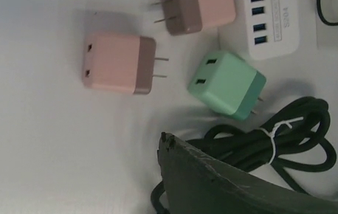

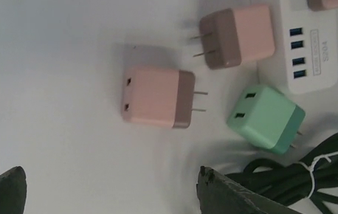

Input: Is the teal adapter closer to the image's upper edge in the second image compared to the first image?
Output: No.
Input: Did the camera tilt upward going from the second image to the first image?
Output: No.
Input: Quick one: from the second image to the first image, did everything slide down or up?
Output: Up.
